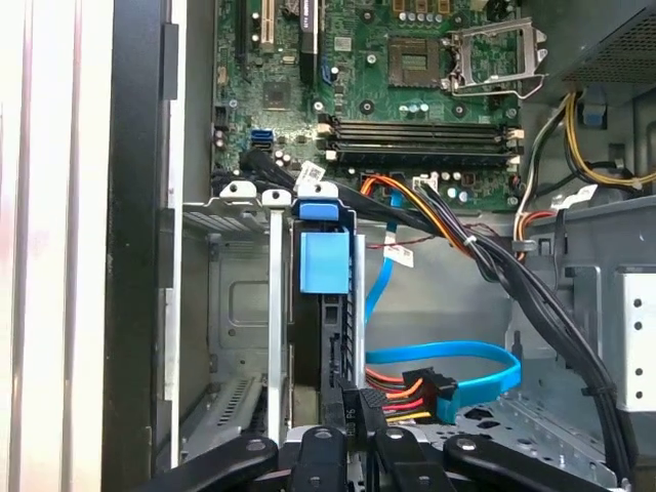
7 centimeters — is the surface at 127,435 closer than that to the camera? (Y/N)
N
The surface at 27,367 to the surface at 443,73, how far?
The distance is about 41 centimeters.
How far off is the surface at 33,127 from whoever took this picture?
Roughly 32 centimeters from the viewpoint.
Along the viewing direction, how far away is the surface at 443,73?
It's about 33 centimeters away.
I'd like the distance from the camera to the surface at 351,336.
Close to 19 centimeters.
